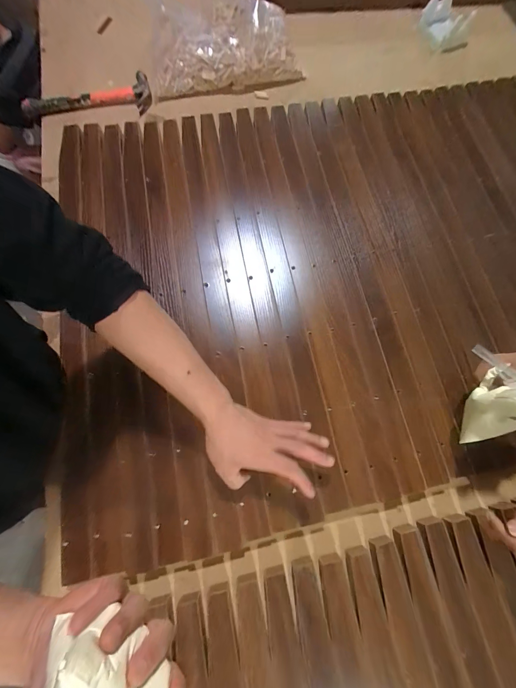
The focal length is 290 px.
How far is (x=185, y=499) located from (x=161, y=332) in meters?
0.244

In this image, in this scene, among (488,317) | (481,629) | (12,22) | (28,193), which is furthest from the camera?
(12,22)

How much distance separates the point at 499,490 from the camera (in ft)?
1.403

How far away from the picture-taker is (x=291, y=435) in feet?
1.292

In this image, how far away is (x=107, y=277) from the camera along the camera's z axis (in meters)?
0.313

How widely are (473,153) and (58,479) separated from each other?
99.2 centimetres

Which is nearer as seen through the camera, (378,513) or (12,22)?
(378,513)

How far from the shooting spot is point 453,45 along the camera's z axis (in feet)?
2.514

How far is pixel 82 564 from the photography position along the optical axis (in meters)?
0.370

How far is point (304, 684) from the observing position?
0.336 meters

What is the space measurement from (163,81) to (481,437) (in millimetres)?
916

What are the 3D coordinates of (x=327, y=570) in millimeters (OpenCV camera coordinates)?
(94, 307, 378)

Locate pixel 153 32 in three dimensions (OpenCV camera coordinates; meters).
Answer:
(-0.241, -0.718, 0.681)

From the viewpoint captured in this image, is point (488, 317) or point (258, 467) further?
point (488, 317)

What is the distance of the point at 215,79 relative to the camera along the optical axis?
0.651 m

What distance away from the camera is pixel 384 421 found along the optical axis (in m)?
0.444

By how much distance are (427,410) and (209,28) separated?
0.884m

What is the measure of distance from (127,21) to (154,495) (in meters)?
1.014

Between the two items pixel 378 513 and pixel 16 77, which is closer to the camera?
pixel 378 513

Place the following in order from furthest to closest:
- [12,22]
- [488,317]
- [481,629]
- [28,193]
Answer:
1. [12,22]
2. [488,317]
3. [481,629]
4. [28,193]

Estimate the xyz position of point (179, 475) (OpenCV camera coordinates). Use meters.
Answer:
(-0.113, 0.193, 0.414)

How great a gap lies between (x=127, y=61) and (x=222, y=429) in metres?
0.849

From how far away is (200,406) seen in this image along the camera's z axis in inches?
14.28
